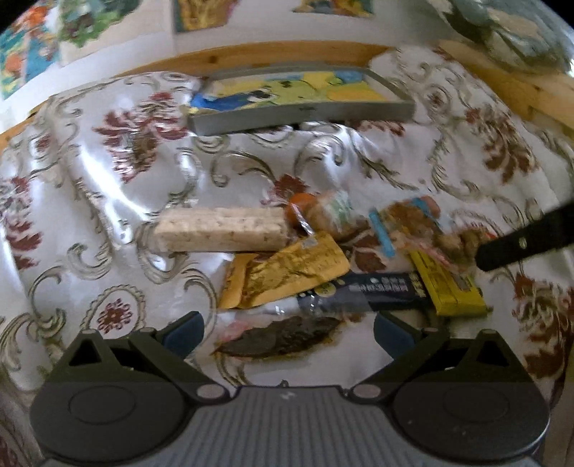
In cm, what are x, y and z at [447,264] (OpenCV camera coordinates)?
(13.2, 1.2, 19.4)

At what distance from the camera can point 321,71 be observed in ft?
1.664

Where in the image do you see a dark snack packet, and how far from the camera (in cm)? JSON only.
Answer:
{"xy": [277, 335], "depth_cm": 17.6}

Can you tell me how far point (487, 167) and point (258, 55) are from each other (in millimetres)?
512

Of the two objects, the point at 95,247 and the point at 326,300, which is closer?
the point at 326,300

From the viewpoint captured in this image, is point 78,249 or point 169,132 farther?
point 169,132

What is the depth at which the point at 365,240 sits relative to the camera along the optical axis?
0.836 feet

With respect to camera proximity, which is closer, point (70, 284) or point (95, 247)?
point (70, 284)

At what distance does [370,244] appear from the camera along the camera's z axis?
0.248m

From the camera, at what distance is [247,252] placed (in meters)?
0.251

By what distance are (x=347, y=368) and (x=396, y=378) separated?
105 millimetres

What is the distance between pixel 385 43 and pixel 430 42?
18.7cm

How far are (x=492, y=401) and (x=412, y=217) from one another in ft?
0.738

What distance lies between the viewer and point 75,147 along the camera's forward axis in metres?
0.236

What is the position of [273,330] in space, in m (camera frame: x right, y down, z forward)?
(-0.011, 0.056, 0.178)

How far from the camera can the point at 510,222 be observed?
0.246 metres

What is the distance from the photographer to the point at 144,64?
0.451 m

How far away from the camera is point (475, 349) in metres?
0.067
